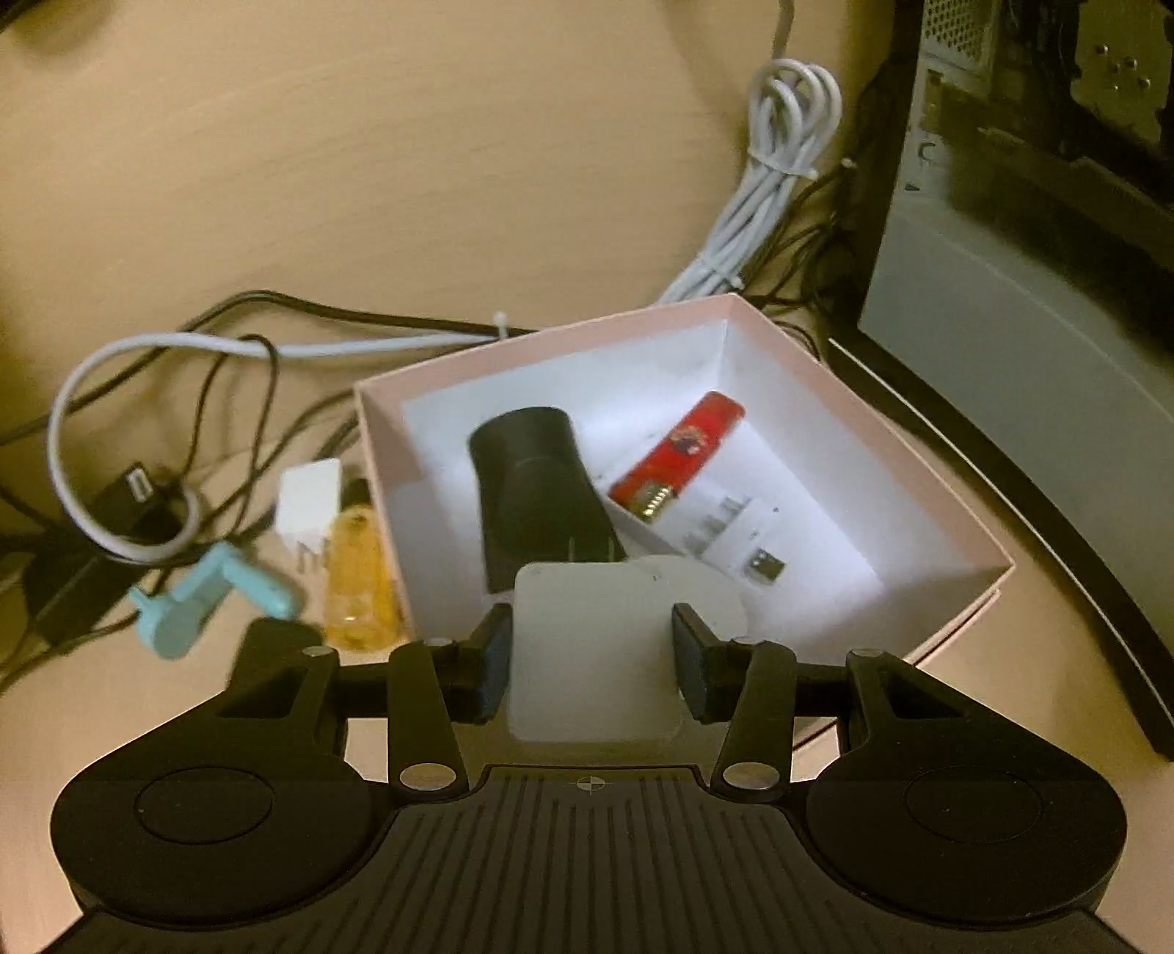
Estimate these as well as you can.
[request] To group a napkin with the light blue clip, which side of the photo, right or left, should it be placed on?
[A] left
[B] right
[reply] A
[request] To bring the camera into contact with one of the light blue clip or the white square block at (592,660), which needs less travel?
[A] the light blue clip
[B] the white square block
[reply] B
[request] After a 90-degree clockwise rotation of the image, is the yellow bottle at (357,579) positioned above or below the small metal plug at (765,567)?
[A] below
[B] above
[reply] B
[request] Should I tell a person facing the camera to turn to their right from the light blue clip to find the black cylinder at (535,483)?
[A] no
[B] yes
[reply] A
